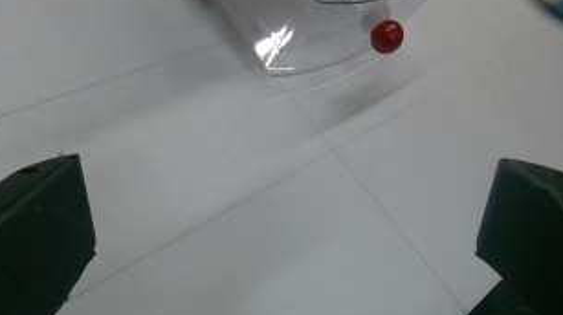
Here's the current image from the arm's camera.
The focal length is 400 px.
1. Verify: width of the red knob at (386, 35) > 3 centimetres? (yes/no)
No.
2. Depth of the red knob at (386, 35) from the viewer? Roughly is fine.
Estimated at 21 centimetres.
